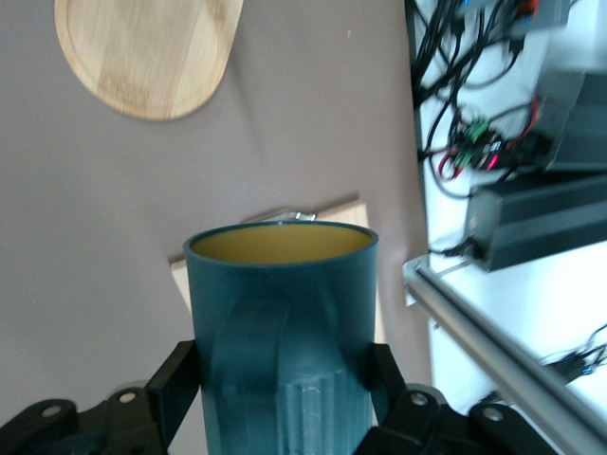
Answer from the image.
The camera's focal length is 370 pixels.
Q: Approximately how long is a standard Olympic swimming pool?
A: 50 metres
Q: how far away is the cup at [281, 332] from the camera in this shot
In centimeters, please. Number only.
A: 11.1
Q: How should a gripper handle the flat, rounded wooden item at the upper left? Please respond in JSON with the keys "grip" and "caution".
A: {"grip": "Pinch the thin edge from opposite faces", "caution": "Avoid scratching or denting the wood surface"}
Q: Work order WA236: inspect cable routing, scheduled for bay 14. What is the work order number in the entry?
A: The work order number is WA236.
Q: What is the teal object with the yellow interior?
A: A mug
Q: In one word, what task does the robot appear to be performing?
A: Grasping
